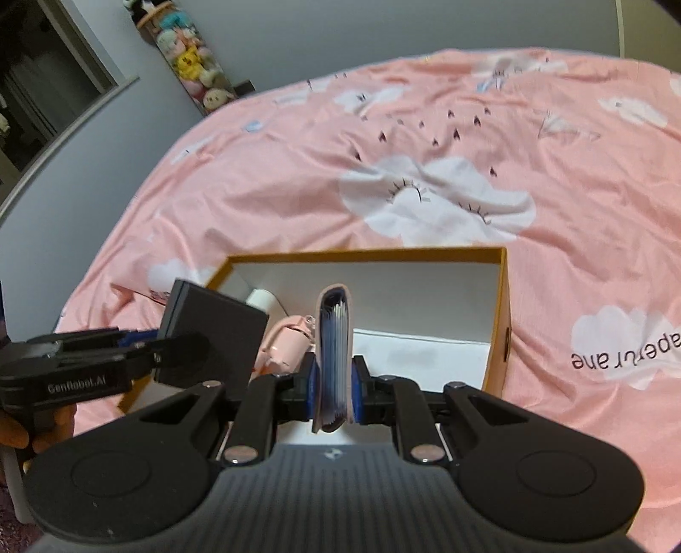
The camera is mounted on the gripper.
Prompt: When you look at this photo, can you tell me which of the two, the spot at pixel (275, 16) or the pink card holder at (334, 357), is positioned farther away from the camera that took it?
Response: I think the spot at pixel (275, 16).

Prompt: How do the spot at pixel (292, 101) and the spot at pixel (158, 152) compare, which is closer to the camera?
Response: That would be the spot at pixel (292, 101).

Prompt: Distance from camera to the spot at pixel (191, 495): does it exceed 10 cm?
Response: no

